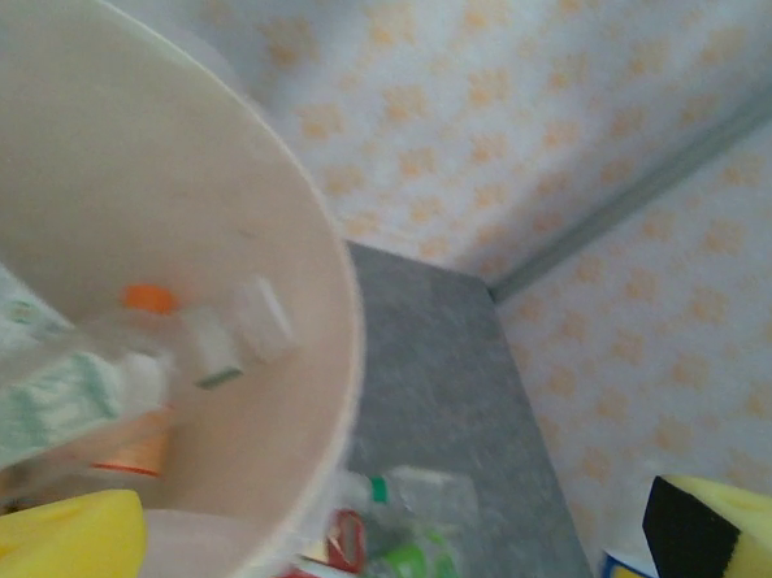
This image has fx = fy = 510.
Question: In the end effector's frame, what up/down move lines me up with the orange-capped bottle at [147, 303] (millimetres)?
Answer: The gripper's vertical error to the orange-capped bottle at [147, 303], expressed in its own frame, is 59 mm down.

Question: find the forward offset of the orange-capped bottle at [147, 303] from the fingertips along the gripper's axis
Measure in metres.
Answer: Moving straight along its axis, the tool tip reaches the level of the orange-capped bottle at [147, 303] after 0.213 m.

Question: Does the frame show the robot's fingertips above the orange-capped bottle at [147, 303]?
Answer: No.

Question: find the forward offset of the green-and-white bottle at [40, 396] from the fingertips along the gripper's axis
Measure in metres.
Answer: Moving straight along its axis, the tool tip reaches the level of the green-and-white bottle at [40, 396] after 0.099 m.

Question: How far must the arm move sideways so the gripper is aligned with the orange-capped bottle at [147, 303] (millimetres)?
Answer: The left/right displacement of the orange-capped bottle at [147, 303] relative to the tool tip is 151 mm left.

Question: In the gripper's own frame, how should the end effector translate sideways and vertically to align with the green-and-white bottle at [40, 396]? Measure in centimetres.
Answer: The alignment correction needed for the green-and-white bottle at [40, 396] in the end effector's frame is 14.3 cm left and 4.8 cm down.

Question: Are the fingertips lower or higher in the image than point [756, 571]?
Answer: In the image, the fingertips appear higher than point [756, 571].

